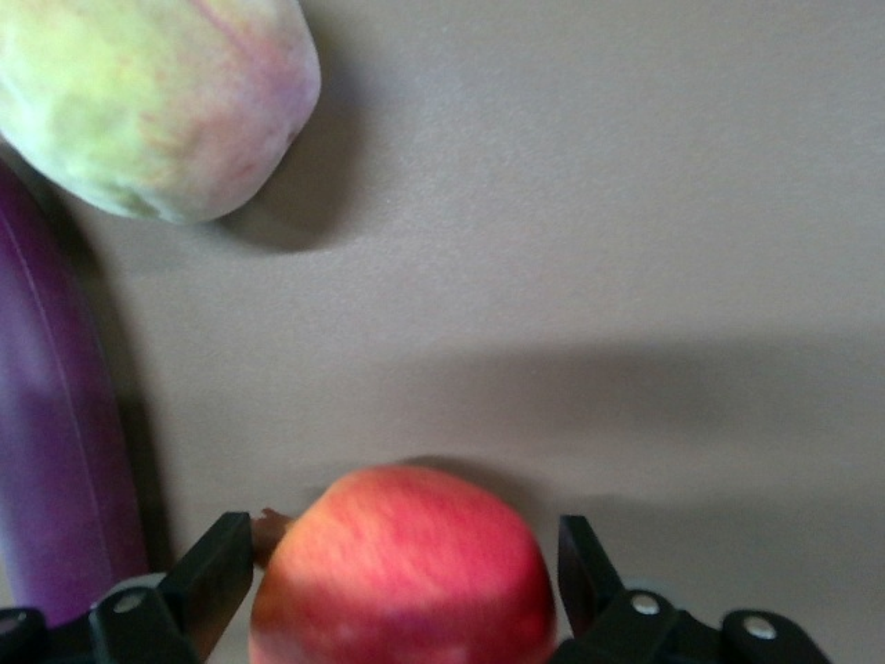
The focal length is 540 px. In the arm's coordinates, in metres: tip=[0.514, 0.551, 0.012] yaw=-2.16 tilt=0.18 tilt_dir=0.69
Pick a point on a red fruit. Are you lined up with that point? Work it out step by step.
Red fruit: pixel (408, 573)
Spot straight below the gripper: (410, 529)
Offset right in the picture ≈ 0.011 m
Offset up in the picture ≈ 0.011 m, ignoring height (the point only appears below the landing spot because of the viewpoint)
Picture right, in the arm's axes = (cos(yaw), sin(yaw)) = (cos(-2.16), sin(-2.16)) = (-0.556, -0.831)
Picture up, in the arm's axes = (-sin(yaw), cos(yaw)) = (0.831, -0.556)
Move = offset right · picture right + offset up · picture up = 0.011 · (-0.556, -0.831) + 0.011 · (0.831, -0.556) = (0.003, -0.015) m
Goal = tip + move = (0.514, 0.551) + (0.003, -0.015) = (0.517, 0.536) m
Distance to move = √(0.003² + (-0.015)²) = 0.015 m
Lined up (within 0.02 m)? 0.015 < 0.02, so yes
